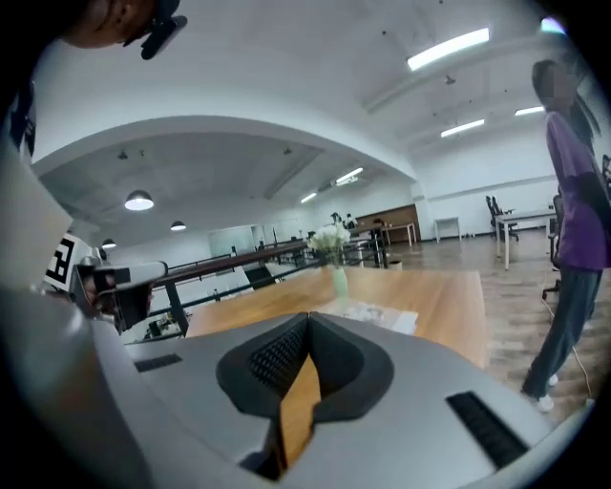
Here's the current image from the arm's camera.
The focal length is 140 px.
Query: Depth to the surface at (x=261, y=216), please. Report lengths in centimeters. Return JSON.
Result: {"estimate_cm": 651.0}
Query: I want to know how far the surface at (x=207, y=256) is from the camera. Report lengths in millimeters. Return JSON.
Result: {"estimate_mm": 5673}
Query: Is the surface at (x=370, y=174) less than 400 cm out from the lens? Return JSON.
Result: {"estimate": false}
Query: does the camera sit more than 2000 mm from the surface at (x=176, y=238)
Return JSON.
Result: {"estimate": true}
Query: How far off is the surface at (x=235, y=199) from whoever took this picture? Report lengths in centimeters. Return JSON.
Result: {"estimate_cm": 583.0}
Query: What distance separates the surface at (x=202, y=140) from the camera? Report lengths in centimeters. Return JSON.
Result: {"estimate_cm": 241.4}
